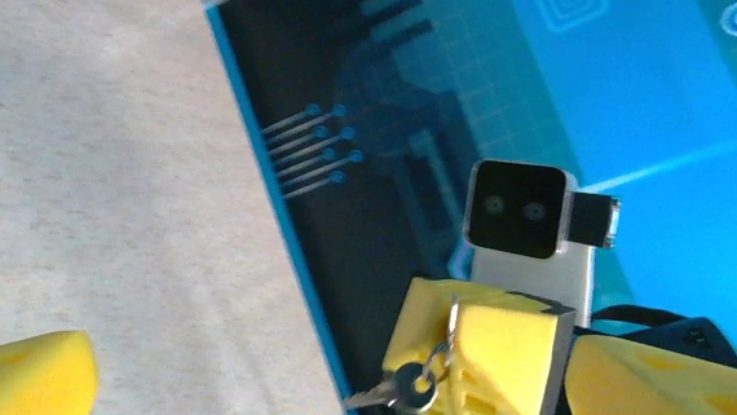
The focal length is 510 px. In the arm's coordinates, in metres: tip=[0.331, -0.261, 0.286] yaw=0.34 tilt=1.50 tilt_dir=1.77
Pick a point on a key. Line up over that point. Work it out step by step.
Key: at (398, 389)
Going straight down, the gripper lands: below the image
Offset right in the image ≈ 0.068 m
Offset up in the image ≈ 0.034 m
Image right, in the arm's axes = (cos(yaw), sin(yaw)) = (cos(0.34), sin(0.34)) = (0.943, 0.333)
Image up, in the arm's axes = (-sin(yaw), cos(yaw)) = (-0.333, 0.943)
Move = offset right * image right + offset up * image up = 0.068 * (0.943, 0.333) + 0.034 * (-0.333, 0.943) = (0.053, 0.055) m
Target = tip + move = (0.331, -0.261) + (0.053, 0.055) = (0.384, -0.206) m
Length of the move = sqrt(0.053^2 + 0.055^2) = 0.076 m
Already lined up (within 0.02 m)? 0.076 >= 0.02, so no
